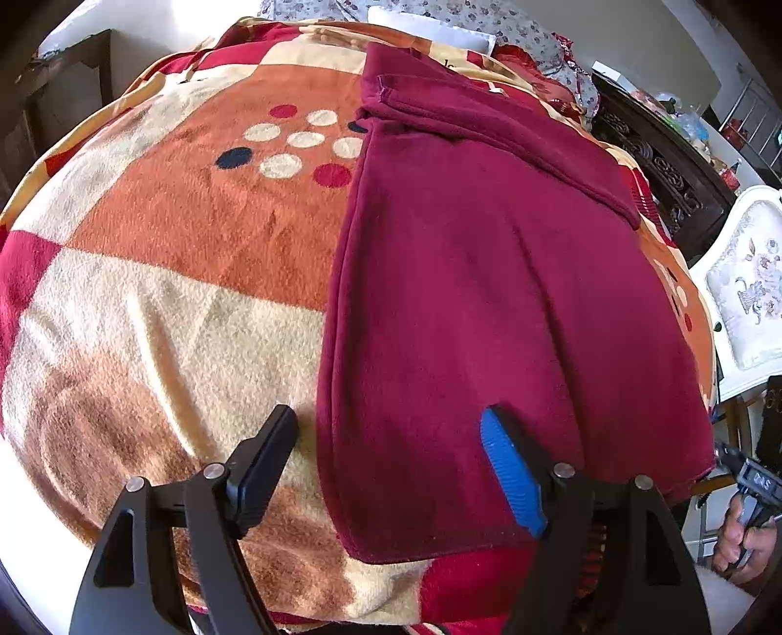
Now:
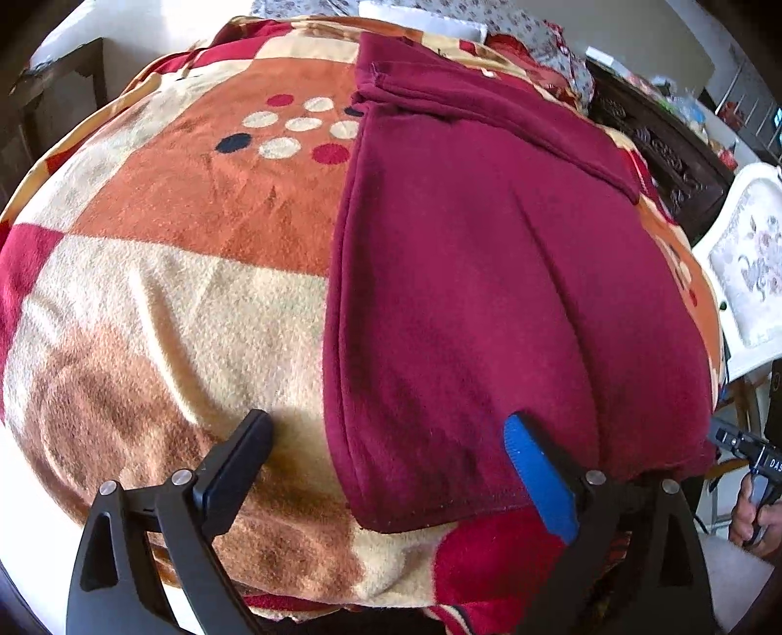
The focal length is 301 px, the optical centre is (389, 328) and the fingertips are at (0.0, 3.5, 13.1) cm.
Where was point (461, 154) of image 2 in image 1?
[463, 178]
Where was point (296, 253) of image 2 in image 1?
[296, 286]
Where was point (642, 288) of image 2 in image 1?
[637, 315]
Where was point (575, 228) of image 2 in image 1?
[573, 258]
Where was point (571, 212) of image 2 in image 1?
[569, 238]
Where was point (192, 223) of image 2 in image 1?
[190, 246]
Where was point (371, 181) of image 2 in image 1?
[372, 209]
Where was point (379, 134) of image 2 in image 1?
[382, 155]
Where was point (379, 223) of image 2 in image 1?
[378, 257]
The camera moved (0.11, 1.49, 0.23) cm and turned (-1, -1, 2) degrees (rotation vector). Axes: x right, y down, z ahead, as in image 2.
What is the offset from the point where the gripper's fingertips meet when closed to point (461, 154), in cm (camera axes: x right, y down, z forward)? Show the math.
Same point in image 1: (463, 178)
Lens distortion: too large to triangulate
Depth by eye ≈ 20.7 cm
Right of the camera ≈ 5.8 cm
Down from the camera ≈ -14.0 cm
Offset = (right, down, depth) - fingertips = (5.8, -14.0, 20.7) - (0.0, 3.5, 13.1) = (5.8, -17.5, 7.6) cm
Between the fingers? no
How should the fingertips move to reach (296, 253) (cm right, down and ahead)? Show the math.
Same point in image 1: (296, 286)
Lens distortion: too large to triangulate
Depth by eye ≈ 14.4 cm
Right of the camera ≈ -4.7 cm
Down from the camera ≈ -3.8 cm
Offset = (right, down, depth) - fingertips = (-4.7, -3.8, 14.4) - (0.0, 3.5, 13.1) = (-4.7, -7.3, 1.3) cm
Between the fingers? no
